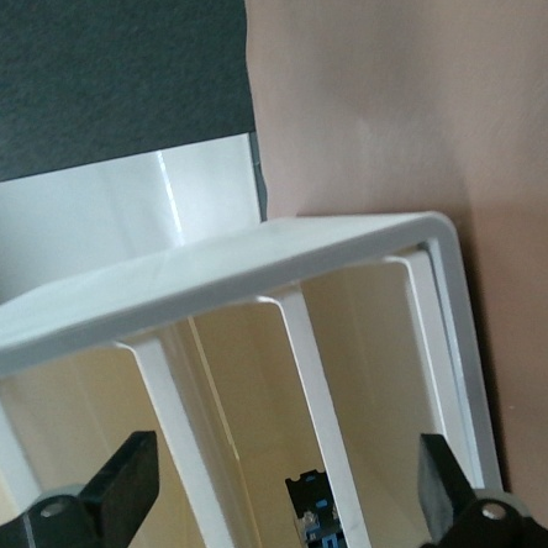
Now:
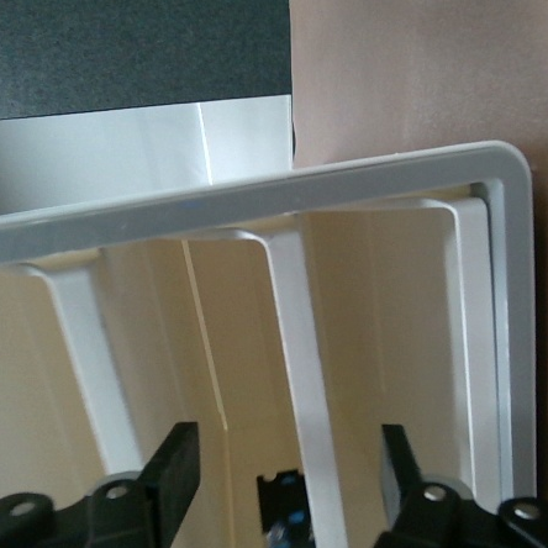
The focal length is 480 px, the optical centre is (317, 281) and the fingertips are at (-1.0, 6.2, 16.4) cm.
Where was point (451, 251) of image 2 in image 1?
[409, 289]
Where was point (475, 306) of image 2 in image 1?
[432, 328]
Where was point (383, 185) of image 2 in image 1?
[356, 253]
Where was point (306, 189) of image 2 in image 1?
[304, 262]
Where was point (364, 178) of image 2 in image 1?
[343, 250]
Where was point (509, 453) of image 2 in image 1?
[471, 430]
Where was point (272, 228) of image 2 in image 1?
[281, 291]
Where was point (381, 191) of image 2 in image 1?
[356, 257]
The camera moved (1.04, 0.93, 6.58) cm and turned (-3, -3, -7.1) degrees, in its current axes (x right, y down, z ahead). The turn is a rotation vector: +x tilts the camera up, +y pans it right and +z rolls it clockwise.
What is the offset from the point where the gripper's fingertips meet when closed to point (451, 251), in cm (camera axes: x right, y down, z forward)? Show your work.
Match in image 1: (409, 289)
Lens distortion: small
Without the rotation = (409, 289) rotated by (3, 3, 7.1) degrees = (435, 277)
Shift in y = 277 − 251 = 26 px
Pixels from centre = 277 − 281 = -4 px
Depth = (focal length × move down − pixels from centre × move ahead) / shift = (480 × 0.93 − (-4) × 6.58) / 26 = (446.4 − (-26.32)) / 26 = 472.72 / 26 = 18.2 cm
Right of the camera = (x − centre x) × depth / focal length = (451 − 317) × 18.2 / 480 = 5.1 cm
Down from the camera = (y − centre y) × depth / focal length = (251 − 281) × 18.2 / 480 = -1.1 cm
Offset = (right, down, depth) − fingertips = (5.1, -1.1, 18.2) − (-1.0, 6.2, 16.4) = (6.1, -7.3, 1.8) cm
Would closing now pinch that exact spot? no
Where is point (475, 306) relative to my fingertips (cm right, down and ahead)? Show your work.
Match in image 1: (432, 328)
Lens distortion: small
Without the rotation = (432, 328) rotated by (3, 3, 7.1) degrees = (453, 319)
Shift in x = 453 − 475 = -22 px
Pixels from centre = 453 − 317 = 136 px
Depth = (focal length × move right − pixels from centre × move ahead) / shift = (480 × 1.04 − 136 × 6.58) / (-22) = (499.2 − 894.88) / (-22) = -395.68 / (-22) = 18.0 cm
Right of the camera = (x − centre x) × depth / focal length = (475 − 317) × 18.0 / 480 = 5.9 cm
Down from the camera = (y − centre y) × depth / focal length = (306 − 281) × 18.0 / 480 = 0.9 cm
Offset = (right, down, depth) − fingertips = (5.9, 0.9, 18.0) − (-1.0, 6.2, 16.4) = (6.9, -5.3, 1.6) cm
Would closing now pinch that exact spot? no
